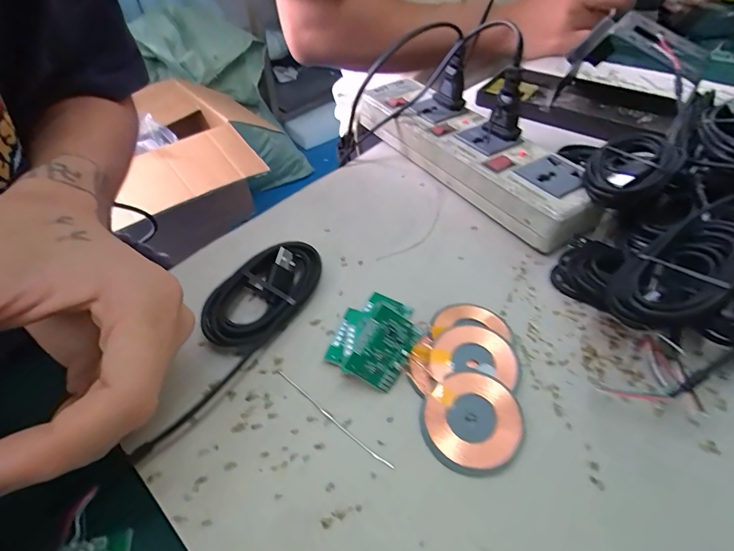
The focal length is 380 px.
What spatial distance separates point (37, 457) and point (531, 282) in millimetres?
222

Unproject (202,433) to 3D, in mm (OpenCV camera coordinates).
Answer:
(-72, 69, 168)

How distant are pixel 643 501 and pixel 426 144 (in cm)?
23.6

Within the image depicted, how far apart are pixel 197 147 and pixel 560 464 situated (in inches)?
36.22

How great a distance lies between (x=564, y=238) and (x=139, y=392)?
0.741 feet

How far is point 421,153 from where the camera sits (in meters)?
0.29

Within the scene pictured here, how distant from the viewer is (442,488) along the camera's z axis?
15.0cm

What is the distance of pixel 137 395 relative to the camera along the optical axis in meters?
0.12

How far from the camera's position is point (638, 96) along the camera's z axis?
34.9cm

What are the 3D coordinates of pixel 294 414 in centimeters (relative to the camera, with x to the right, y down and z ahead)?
(-3.2, 6.3, 17.2)

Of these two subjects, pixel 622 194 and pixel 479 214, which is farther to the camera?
pixel 479 214

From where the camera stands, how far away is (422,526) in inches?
5.59

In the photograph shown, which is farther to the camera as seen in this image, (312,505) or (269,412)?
(269,412)

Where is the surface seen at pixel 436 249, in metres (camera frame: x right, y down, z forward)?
(0.044, -0.016, 0.240)

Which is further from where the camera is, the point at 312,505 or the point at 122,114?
the point at 122,114

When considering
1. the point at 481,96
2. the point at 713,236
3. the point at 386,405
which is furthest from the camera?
the point at 481,96

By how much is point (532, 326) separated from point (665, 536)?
93mm

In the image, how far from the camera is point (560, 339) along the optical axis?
19.2 centimetres

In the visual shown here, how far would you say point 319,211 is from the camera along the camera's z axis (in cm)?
26.3

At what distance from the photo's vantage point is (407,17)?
1.445 ft

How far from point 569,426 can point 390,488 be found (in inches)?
3.18

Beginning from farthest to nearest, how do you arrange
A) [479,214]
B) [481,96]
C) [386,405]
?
[481,96] → [479,214] → [386,405]

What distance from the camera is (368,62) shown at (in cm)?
43.7
